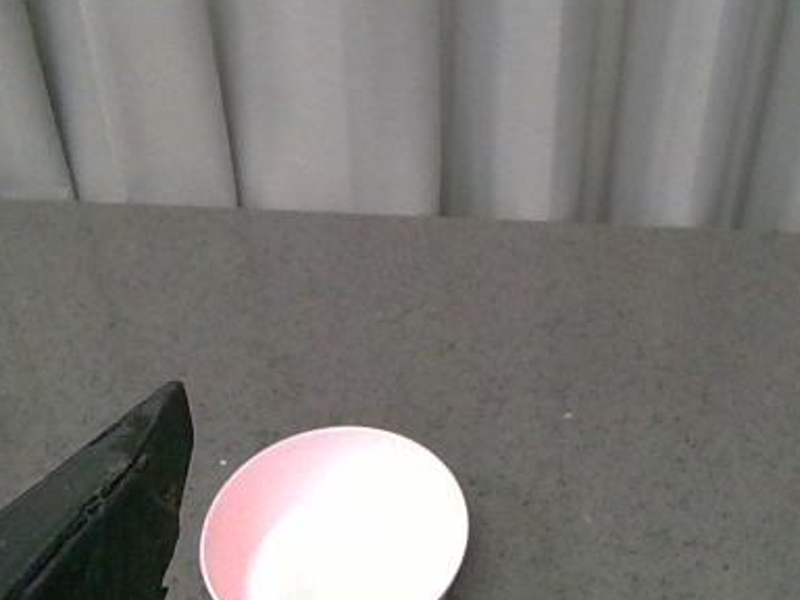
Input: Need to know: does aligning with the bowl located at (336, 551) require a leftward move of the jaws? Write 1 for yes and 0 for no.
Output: 1
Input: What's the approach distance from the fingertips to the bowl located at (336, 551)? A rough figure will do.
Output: ~21 cm
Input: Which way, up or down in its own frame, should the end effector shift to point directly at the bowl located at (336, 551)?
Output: down
